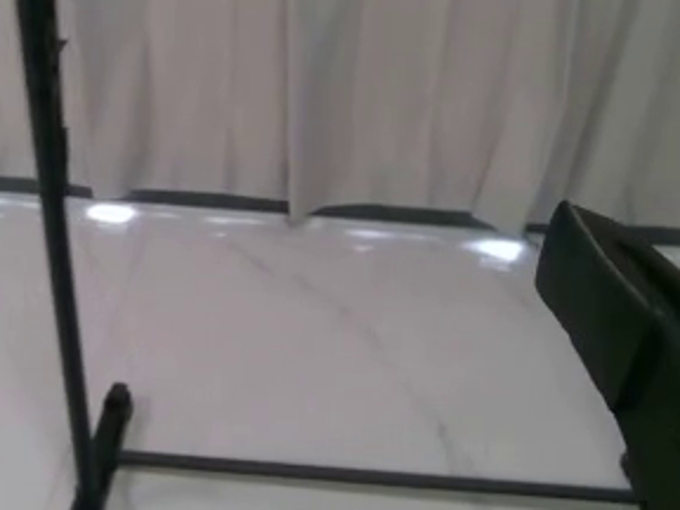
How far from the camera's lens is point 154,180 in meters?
1.561

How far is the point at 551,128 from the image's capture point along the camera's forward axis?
1501mm

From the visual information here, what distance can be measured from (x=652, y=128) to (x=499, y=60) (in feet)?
1.011

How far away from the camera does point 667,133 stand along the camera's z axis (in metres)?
1.559

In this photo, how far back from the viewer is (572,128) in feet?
4.960

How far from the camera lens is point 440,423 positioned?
114.8 centimetres

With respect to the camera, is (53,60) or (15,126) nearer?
(53,60)

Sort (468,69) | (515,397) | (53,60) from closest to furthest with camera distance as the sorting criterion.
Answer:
(53,60) < (515,397) < (468,69)

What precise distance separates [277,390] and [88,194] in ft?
2.148

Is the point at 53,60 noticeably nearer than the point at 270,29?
Yes

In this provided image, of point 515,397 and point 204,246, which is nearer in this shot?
point 515,397

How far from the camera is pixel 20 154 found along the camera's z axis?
1.494m

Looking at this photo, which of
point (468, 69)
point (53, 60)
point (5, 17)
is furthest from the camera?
point (468, 69)

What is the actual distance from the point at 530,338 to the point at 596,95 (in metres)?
0.461

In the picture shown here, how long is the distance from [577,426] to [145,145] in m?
0.934

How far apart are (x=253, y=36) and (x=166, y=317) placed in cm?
56.1

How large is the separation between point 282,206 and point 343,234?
13.9 cm

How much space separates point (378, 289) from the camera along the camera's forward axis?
4.664 ft

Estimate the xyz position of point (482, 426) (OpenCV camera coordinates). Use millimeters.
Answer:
(198, 246, 1160)

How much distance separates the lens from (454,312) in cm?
138.8

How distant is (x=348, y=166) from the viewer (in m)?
1.578

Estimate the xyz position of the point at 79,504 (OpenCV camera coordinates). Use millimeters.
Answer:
(-311, 300, 879)

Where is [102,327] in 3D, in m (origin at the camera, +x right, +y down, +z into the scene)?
(-0.393, 0.121, 1.230)
